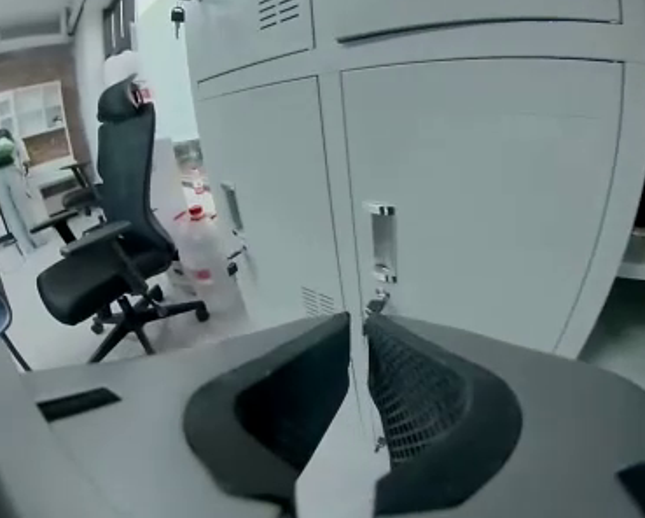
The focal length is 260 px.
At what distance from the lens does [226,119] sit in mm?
368

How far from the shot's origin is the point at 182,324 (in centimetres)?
134.4

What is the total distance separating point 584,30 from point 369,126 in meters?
0.213

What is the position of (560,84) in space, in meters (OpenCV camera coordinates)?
(0.182, -0.124, 0.122)

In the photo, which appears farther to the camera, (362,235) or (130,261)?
(130,261)

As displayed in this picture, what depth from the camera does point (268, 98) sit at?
298 mm

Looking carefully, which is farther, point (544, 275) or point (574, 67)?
point (544, 275)

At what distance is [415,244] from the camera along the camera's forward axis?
0.928 ft

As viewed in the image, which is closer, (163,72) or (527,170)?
(527,170)

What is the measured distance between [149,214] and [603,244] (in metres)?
1.279

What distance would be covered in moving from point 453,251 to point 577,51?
0.715ft

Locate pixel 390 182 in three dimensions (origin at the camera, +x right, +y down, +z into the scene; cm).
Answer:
(7.1, -7.8, 26.1)

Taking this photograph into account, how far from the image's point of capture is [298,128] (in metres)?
0.296

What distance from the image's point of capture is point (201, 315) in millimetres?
1339

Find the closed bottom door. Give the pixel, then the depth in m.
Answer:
(485, 184), 0.203 m

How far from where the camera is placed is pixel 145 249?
103.1cm

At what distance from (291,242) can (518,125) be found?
1.109 feet

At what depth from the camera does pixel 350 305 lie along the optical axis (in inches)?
15.98
